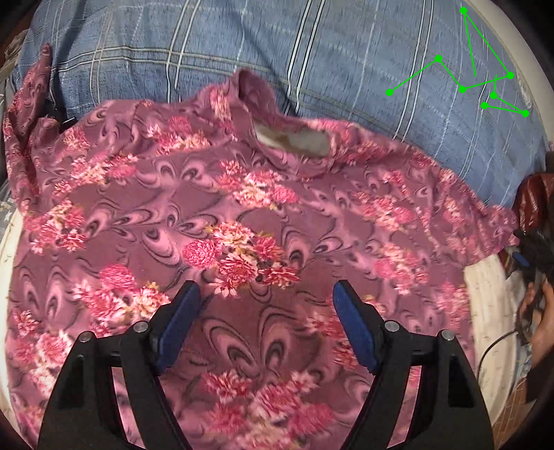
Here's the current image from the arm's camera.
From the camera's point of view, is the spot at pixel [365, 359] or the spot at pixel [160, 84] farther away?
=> The spot at pixel [160, 84]
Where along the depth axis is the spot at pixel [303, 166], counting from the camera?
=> 20.4 cm
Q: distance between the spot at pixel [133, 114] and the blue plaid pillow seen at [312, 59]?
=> 20.2 cm
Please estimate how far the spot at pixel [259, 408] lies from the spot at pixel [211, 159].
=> 19.2 cm
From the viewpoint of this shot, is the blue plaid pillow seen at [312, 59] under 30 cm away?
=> Yep
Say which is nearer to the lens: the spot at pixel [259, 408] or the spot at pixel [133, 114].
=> The spot at pixel [259, 408]
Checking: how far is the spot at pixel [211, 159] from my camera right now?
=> 17.9 cm
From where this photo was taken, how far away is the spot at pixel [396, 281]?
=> 15.8 cm
